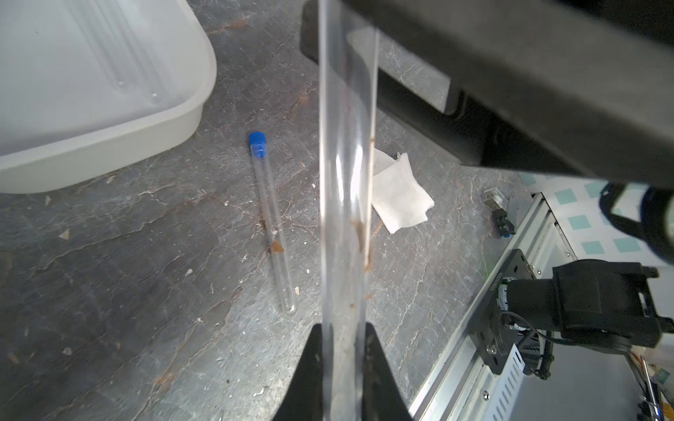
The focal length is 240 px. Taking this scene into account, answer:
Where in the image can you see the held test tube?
(347, 219)

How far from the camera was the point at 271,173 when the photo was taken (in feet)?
0.749

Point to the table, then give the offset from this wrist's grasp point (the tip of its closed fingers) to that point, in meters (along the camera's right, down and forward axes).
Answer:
[109,291], offset (-0.154, 0.004, 0.061)

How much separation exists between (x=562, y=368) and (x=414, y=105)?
540 mm

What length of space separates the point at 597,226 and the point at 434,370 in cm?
51.1

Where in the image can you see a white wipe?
[398,192]

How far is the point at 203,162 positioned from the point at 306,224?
10.6 cm

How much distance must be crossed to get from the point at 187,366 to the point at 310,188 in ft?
0.552

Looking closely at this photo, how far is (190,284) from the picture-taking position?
0.585ft

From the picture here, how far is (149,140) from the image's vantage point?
0.155 metres

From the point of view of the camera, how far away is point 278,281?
209mm

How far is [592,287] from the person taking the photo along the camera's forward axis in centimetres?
26.4

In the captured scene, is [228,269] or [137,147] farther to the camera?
[228,269]

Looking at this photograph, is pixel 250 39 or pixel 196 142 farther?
pixel 250 39

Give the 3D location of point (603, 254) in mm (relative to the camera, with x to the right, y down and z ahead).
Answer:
(571, 101, 508)

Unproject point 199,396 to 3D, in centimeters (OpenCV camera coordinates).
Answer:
(-9.8, 12.6, 16.4)

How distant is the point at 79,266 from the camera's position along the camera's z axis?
15.3 centimetres

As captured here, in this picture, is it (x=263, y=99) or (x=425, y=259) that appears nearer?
(x=263, y=99)

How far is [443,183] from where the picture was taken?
0.368 meters

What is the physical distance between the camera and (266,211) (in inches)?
8.67
